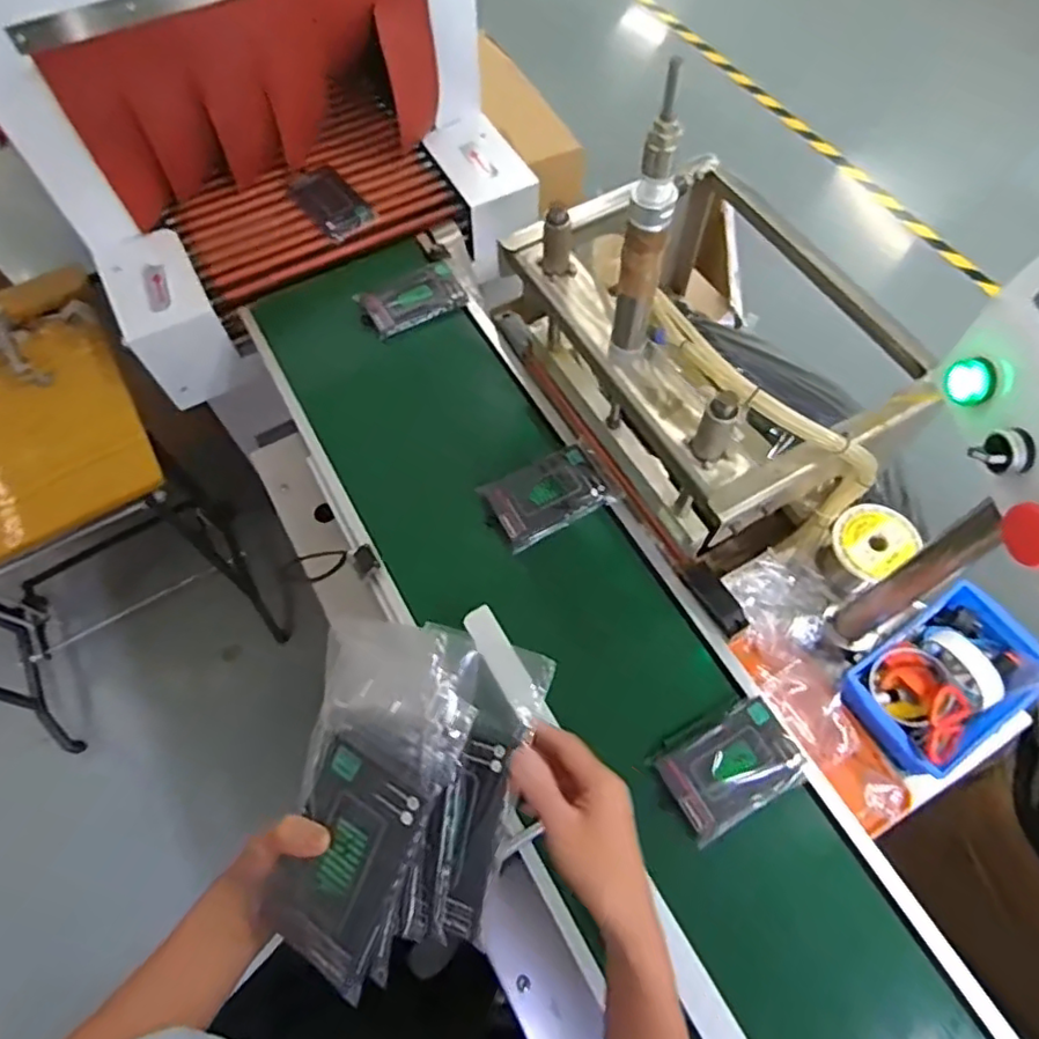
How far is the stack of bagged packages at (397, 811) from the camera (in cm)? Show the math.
Edges: (444, 626), (351, 1004)
Physical span ≈ 25.7 cm
Span in pixels = √((444 − 351)² + (1004 − 626)²) = 389 px
Focal length ≈ 670 px
Depth = focal length × physical span / span in pixels = 670 × 25.7 / 389 = 44.3 cm
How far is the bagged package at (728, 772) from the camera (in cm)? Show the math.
Edges: (671, 800), (787, 732)
Physical span ≈ 13.5 cm
Span in pixels = √((787 − 671)² + (800 − 732)²) = 134 px
Depth = focal length × physical span / span in pixels = 670 × 13.5 / 134 = 67.5 cm
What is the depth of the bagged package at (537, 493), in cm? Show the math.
Edges: (492, 522), (596, 467)
Physical span ≈ 14.4 cm
Span in pixels = √((596 − 492)² + (522 − 467)²) = 118 px
Depth = focal length × physical span / span in pixels = 670 × 14.4 / 118 = 81.8 cm
